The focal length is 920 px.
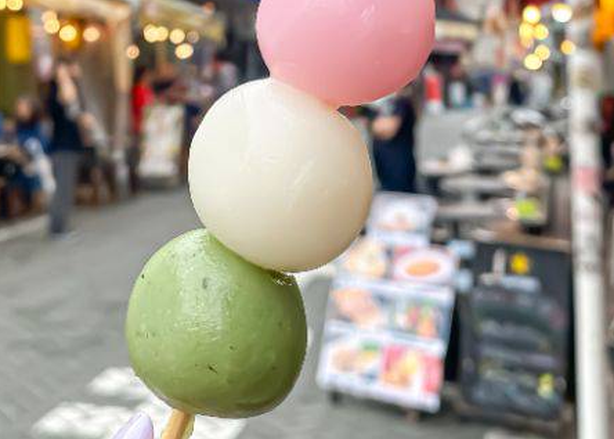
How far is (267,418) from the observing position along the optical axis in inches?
230

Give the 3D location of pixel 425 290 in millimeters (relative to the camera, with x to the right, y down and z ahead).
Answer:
(753, 450, 5919)

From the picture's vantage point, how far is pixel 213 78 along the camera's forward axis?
2271cm

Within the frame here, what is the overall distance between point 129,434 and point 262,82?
566mm

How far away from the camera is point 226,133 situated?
54.2 inches

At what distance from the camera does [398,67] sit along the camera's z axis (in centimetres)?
138

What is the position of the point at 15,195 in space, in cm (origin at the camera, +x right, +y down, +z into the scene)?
(-418, -34, 1315)

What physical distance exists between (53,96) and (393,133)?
5027 mm

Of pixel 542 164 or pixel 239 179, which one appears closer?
pixel 239 179

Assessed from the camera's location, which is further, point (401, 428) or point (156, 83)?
point (156, 83)

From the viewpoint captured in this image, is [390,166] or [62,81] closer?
[390,166]

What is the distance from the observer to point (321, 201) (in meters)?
1.35

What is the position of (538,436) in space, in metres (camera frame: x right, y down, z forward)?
(1.39, 1.30, 5.60)

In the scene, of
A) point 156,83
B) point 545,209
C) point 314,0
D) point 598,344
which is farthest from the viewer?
point 156,83

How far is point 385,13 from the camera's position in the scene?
1343 millimetres

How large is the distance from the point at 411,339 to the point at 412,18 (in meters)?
4.65

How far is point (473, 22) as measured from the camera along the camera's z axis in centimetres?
1478

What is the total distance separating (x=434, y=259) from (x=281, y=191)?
15.6 ft

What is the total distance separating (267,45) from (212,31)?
21.0 metres

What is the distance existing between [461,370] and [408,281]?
0.65m

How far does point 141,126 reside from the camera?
1648cm

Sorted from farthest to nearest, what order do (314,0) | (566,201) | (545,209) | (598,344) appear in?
(566,201), (545,209), (598,344), (314,0)

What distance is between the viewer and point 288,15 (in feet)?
4.47
